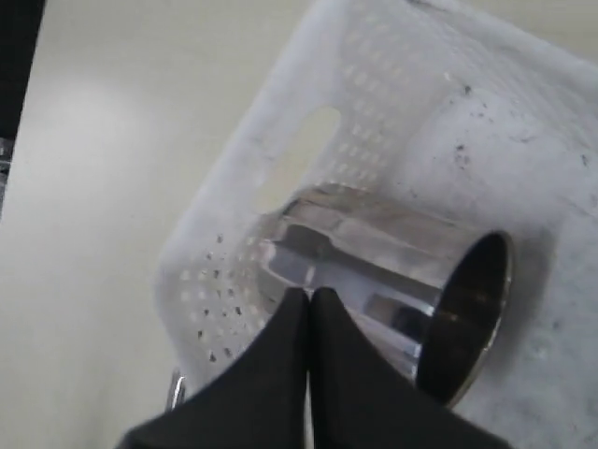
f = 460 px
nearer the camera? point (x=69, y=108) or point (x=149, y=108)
point (x=149, y=108)
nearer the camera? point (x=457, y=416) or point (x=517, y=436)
point (x=457, y=416)
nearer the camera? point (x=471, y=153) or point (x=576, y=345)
point (x=576, y=345)
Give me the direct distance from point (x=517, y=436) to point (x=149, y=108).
roughly 34.0 centimeters
